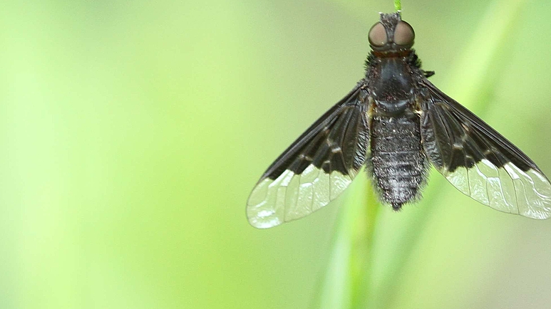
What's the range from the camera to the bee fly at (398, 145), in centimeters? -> The bee fly at (398, 145) sits about 4.3 centimeters away.
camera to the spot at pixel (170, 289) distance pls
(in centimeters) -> That's 5.0 centimeters.
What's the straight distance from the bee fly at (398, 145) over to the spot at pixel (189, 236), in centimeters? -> Somewhere around 1.6 centimeters.
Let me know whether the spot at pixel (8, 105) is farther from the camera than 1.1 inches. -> yes
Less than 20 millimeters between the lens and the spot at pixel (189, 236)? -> no
